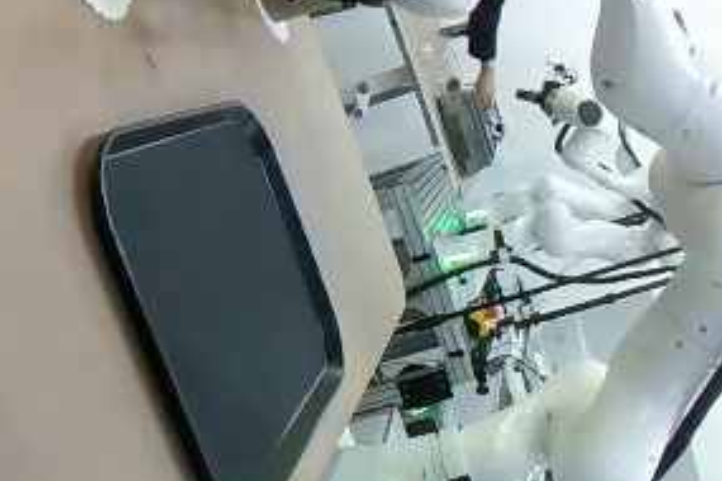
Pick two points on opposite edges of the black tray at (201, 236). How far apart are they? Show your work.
Physical span ≈ 28.6 cm
Opposite edges: (159, 119), (292, 470)
Span in the image = √((292 − 159)² + (470 − 119)²) = 375 px
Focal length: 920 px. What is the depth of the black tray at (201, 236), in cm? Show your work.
Depth = focal length × physical span / span in the image = 920 × 28.6 / 375 = 70.2 cm
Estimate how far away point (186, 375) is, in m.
0.593
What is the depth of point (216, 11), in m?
0.953
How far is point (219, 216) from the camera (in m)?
0.753
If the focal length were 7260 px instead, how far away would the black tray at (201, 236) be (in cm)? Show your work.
Depth = focal length × physical span / span in the image = 7260 × 28.6 / 375 = 553.7 cm
